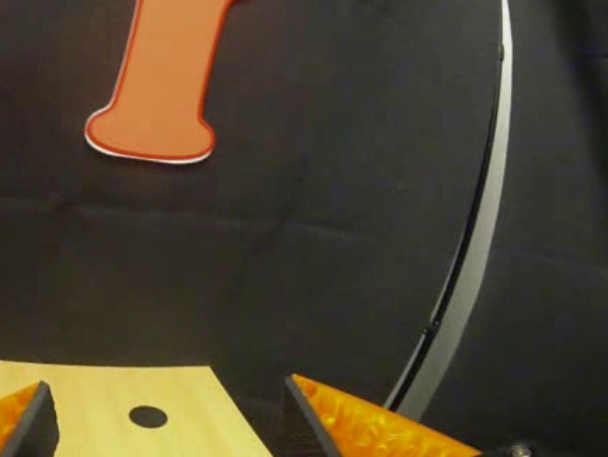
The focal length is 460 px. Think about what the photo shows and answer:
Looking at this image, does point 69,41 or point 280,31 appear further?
point 280,31

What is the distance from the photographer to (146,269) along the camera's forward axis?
0.588 m

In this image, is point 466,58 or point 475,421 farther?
point 475,421

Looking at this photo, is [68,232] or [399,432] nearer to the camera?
[399,432]

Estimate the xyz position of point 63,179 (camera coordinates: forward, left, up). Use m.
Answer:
(0.469, 0.279, 0.065)

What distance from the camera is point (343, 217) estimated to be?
27.27 inches

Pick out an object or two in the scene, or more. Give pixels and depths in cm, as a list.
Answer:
- table [207, 454]: 49.8 cm

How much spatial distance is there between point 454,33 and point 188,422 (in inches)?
30.47

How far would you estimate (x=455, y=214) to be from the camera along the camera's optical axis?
75.9cm

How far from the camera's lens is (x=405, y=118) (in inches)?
26.26

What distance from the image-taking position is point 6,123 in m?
0.401

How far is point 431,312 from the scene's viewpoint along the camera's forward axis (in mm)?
808

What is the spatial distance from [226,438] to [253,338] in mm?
226

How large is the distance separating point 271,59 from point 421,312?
21.72 inches

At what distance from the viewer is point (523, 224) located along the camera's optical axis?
0.705 metres

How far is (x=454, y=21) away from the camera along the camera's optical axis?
25.24 inches

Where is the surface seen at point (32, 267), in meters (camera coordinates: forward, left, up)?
(0.503, 0.346, -0.064)

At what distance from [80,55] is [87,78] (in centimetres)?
3.1
